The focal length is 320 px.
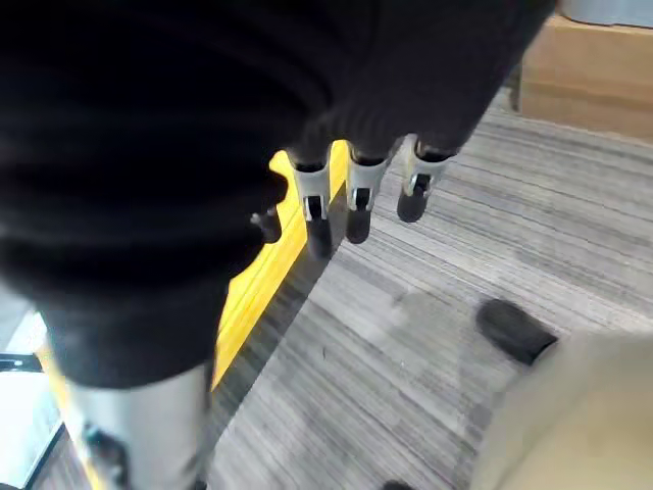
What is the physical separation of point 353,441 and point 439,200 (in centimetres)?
46.0

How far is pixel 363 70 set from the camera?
65mm

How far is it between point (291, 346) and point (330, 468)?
218 millimetres

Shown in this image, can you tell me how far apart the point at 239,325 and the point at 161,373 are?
50.7cm

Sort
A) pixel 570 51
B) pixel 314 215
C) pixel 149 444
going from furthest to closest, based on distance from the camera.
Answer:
pixel 570 51, pixel 314 215, pixel 149 444

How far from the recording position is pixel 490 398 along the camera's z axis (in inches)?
18.91

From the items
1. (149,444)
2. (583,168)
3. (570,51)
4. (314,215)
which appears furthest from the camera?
(583,168)

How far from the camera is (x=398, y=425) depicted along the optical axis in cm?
52.1

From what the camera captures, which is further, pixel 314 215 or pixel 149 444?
pixel 314 215

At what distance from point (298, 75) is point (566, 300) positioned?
583 millimetres

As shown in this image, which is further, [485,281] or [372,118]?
[485,281]

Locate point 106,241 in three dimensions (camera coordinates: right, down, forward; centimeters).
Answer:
(-3.1, -0.3, 4.9)

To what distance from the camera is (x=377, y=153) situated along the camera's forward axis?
0.106 m

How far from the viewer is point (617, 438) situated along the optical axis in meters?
0.175

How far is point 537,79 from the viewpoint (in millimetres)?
484

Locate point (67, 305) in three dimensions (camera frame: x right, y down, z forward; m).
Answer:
(-0.037, 0.007, 0.050)

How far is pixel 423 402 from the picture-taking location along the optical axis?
1.694 feet

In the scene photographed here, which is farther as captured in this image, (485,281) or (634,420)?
(485,281)

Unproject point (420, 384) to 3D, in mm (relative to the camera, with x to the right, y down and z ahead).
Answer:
(180, 202, 527)

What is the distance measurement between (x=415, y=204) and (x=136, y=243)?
0.477 feet

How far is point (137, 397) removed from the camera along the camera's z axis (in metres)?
0.062

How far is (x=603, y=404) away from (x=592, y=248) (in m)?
0.396

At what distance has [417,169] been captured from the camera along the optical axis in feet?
0.464
